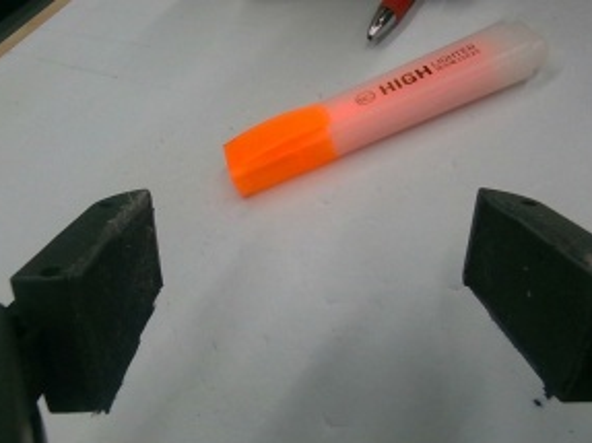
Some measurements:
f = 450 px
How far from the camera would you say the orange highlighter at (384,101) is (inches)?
6.3 inches from the camera.
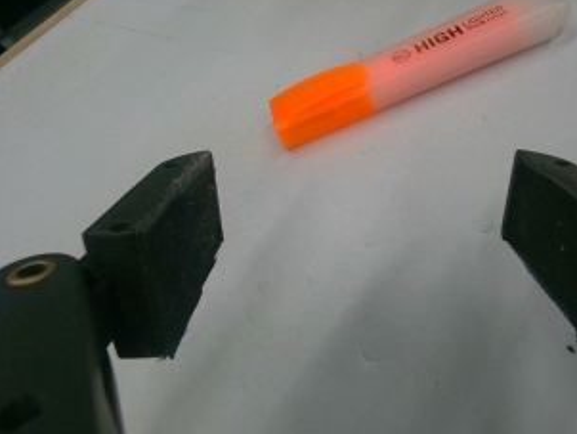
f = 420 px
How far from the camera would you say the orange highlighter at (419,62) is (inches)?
6.3 inches from the camera.
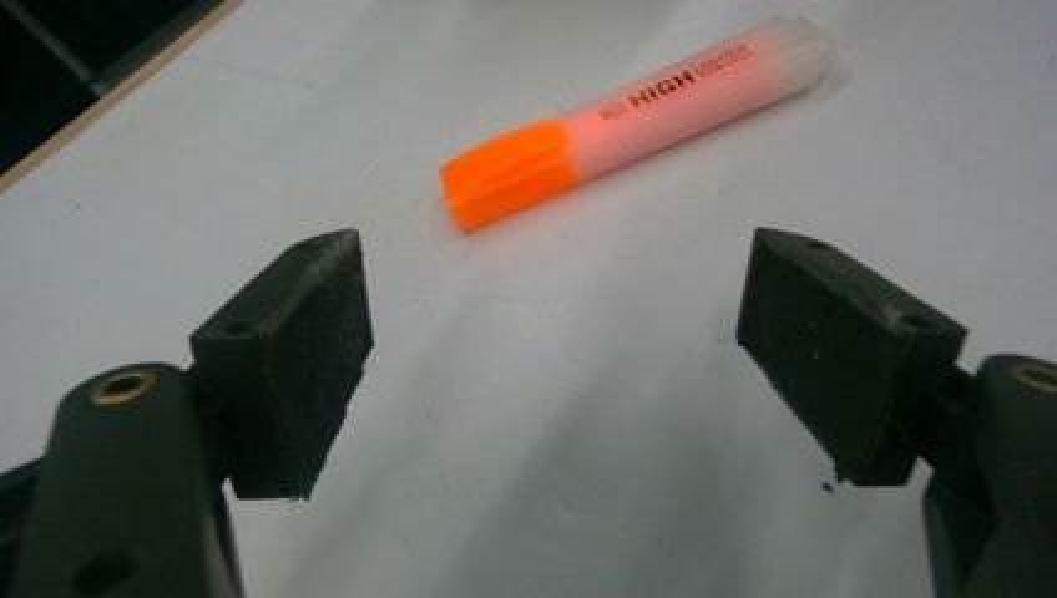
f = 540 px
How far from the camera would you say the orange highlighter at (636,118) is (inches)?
6.2 inches from the camera.
